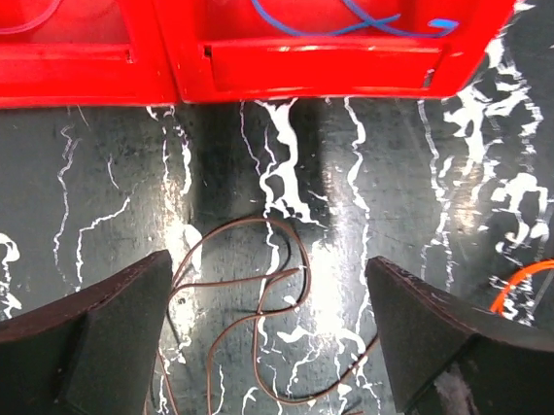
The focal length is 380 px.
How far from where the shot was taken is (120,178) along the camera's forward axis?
0.20 meters

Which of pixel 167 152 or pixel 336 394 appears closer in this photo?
pixel 167 152

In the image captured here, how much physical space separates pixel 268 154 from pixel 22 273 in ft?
0.49

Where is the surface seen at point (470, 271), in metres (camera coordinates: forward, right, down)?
(0.218, 0.112, 0.037)

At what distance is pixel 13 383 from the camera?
5.7cm

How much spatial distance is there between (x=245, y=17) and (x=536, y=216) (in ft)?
0.62

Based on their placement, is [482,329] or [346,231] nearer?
[482,329]

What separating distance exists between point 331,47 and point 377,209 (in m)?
0.09

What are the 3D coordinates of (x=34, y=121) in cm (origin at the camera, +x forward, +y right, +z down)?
(18.7, -12.0, -4.3)

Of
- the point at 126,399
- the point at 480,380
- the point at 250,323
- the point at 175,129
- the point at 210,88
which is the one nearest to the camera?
the point at 480,380

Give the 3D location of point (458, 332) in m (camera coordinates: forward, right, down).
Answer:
(0.075, 0.036, 0.025)

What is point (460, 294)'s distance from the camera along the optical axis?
0.722 feet

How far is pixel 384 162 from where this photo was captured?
0.20 meters

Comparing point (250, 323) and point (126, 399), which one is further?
point (250, 323)

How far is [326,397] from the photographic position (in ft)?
0.76

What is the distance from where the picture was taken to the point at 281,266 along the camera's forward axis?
0.21m

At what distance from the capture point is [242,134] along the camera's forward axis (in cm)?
19.4

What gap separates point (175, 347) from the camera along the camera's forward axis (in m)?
0.22

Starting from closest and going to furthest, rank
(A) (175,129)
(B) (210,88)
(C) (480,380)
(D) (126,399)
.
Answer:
(C) (480,380)
(D) (126,399)
(B) (210,88)
(A) (175,129)

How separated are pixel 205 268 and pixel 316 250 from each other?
0.203ft

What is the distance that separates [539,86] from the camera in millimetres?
197

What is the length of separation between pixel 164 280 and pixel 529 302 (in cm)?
21.4

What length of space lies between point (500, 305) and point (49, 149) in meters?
0.26
